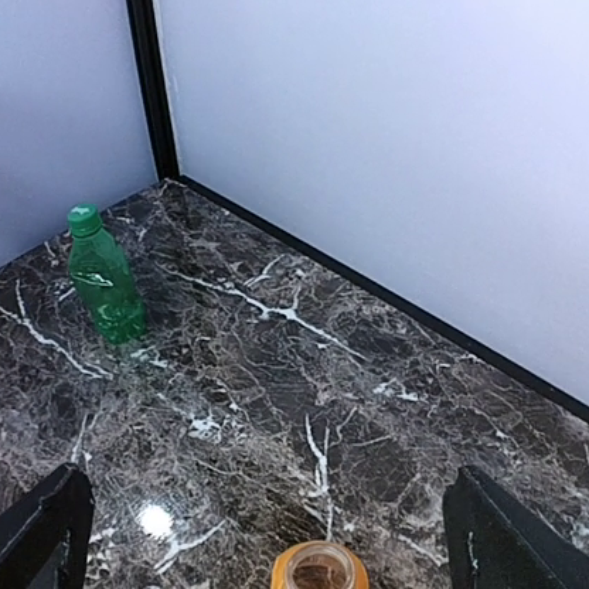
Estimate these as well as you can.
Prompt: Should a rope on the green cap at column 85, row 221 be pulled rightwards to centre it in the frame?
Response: yes

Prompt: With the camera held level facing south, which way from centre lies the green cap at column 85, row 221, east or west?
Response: east

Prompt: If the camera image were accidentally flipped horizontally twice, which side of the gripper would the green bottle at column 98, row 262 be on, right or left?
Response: left

